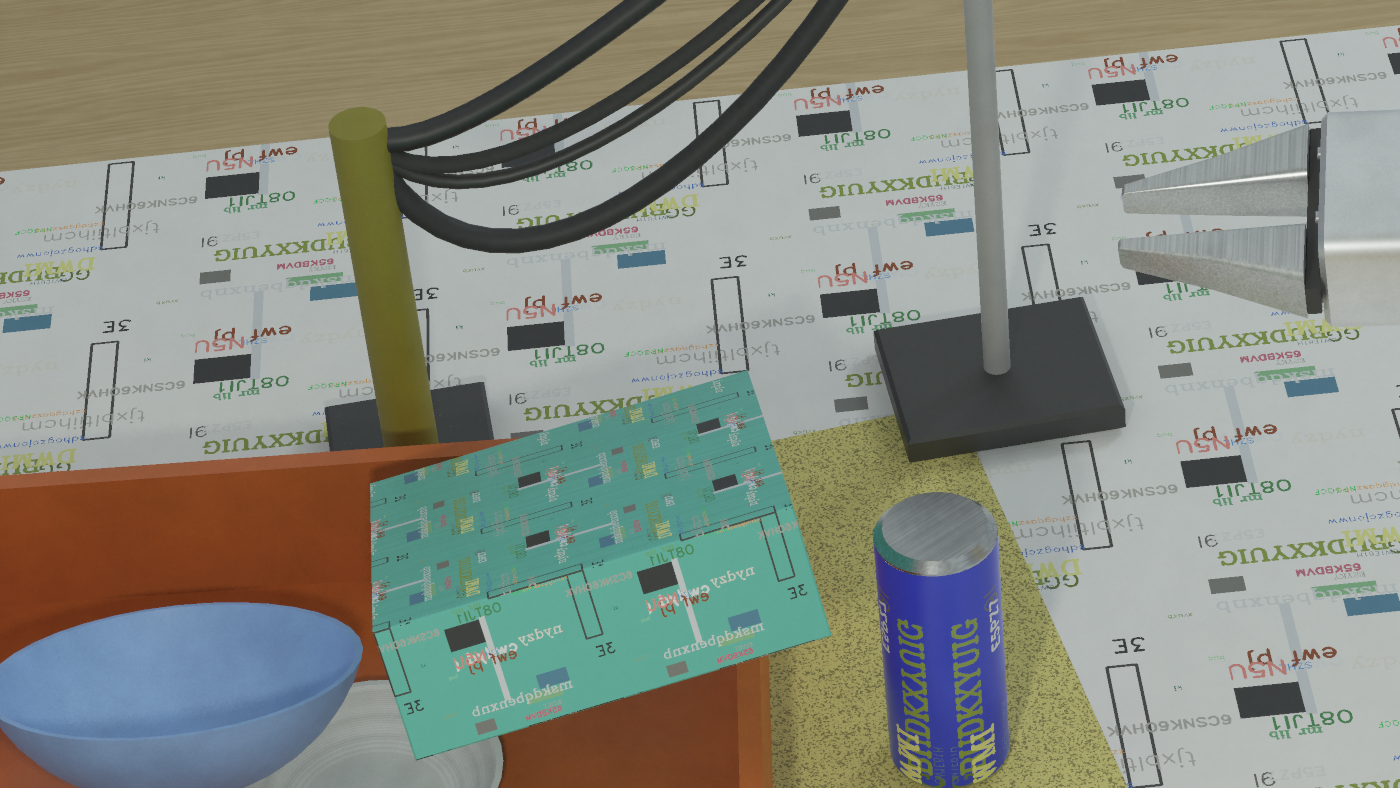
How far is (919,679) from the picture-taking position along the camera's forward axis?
5.782 feet

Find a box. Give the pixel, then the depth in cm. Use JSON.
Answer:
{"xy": [587, 566], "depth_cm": 165.7}

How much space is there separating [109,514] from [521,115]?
1760 millimetres

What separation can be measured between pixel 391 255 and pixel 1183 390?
400mm

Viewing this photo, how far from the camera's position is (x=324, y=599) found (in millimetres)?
1937

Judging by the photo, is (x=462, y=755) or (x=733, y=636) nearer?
(x=733, y=636)

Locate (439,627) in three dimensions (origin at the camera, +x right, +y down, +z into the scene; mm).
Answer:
(-105, 95, 1657)

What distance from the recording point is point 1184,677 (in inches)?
72.81

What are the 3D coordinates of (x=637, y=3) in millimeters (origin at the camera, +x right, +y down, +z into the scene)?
(-28, -176, 1845)

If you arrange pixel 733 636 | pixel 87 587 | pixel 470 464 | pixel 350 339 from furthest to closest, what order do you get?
pixel 350 339 > pixel 87 587 > pixel 470 464 > pixel 733 636

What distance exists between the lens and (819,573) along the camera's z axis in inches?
75.81

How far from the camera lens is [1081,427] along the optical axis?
1983 mm

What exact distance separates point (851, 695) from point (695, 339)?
280 mm

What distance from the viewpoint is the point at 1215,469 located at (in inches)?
77.16

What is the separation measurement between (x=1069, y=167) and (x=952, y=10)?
1.575 m

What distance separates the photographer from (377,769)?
1.837m

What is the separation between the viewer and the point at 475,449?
1.901m

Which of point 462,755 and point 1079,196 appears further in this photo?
point 1079,196
